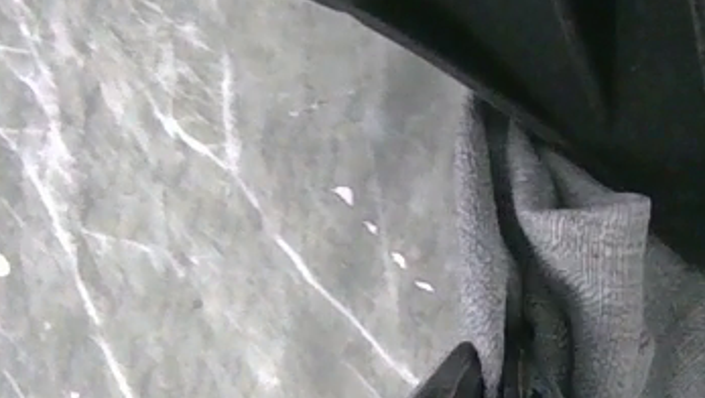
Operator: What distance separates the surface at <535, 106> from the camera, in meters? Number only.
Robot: 0.150
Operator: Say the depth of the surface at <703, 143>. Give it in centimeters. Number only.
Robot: 13.4
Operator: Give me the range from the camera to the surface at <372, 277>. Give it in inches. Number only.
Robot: 8.5
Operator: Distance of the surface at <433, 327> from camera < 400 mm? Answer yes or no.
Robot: Yes
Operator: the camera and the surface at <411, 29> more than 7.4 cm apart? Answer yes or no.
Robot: Yes
